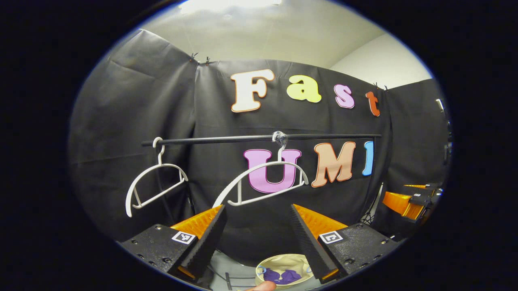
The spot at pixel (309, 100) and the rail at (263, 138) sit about 54.3 cm from each other.
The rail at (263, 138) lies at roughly 32.6 cm from the camera.
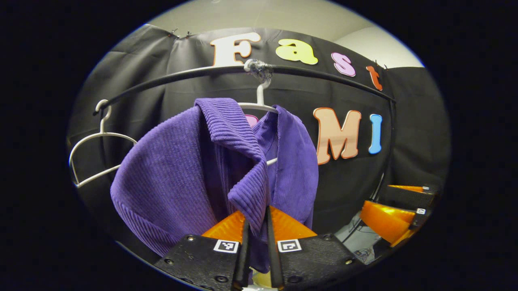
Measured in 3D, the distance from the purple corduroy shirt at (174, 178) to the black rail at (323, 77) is 27.3 cm.
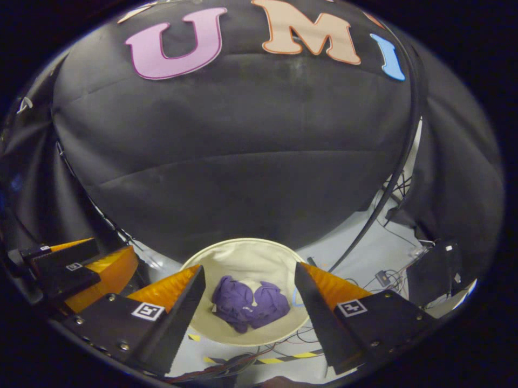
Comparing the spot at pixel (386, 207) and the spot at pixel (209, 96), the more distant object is the spot at pixel (386, 207).
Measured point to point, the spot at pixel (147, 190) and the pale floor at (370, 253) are 158.4 cm apart.
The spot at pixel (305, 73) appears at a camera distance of 36.7 cm.
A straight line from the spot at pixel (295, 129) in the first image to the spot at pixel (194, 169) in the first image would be 59.7 cm long.
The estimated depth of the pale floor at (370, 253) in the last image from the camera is 115.5 cm.
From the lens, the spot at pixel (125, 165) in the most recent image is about 40.7 cm away.
